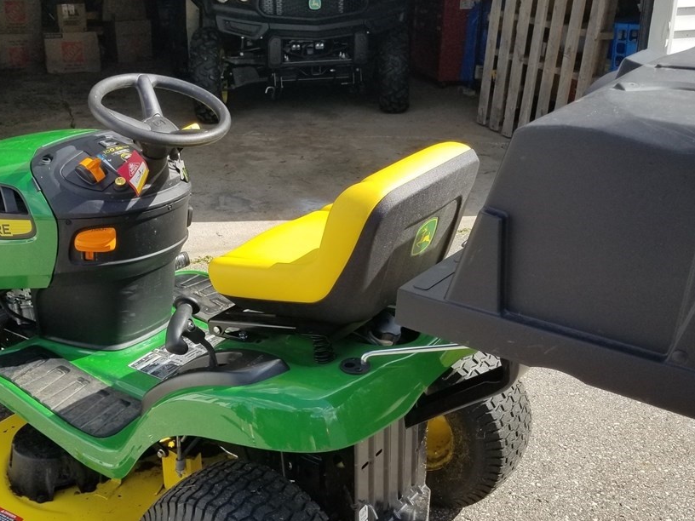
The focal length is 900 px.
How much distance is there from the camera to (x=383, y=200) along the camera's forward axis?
71.4 inches

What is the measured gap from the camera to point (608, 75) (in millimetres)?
1890

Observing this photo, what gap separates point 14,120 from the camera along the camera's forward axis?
7.58 m

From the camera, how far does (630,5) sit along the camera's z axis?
22.3 ft

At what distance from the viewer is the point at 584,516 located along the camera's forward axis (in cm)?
283

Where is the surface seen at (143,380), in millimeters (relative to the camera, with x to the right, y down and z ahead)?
(-600, 354, 2596)

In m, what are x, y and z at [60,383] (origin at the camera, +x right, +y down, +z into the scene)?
(-0.83, 0.36, 2.54)

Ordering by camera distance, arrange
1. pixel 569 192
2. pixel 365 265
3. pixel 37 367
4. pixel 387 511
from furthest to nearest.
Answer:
pixel 37 367, pixel 387 511, pixel 365 265, pixel 569 192

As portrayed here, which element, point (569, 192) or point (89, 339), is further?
point (89, 339)

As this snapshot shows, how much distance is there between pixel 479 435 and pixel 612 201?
1377mm

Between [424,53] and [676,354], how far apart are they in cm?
799

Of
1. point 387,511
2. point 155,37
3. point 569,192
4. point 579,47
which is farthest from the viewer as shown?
point 155,37

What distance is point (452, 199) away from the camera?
2043 millimetres

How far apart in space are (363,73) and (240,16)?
1186mm

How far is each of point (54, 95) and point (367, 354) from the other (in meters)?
7.42

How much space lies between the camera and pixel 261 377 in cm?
197

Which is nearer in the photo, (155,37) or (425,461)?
(425,461)

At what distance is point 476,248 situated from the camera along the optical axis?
60.8 inches

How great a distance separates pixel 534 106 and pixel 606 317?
5779mm

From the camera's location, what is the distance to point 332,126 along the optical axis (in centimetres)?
743

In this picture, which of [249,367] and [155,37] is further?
[155,37]

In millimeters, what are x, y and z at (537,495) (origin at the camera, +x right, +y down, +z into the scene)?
(616, 762, 2931)

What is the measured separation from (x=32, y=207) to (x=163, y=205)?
1.24 ft
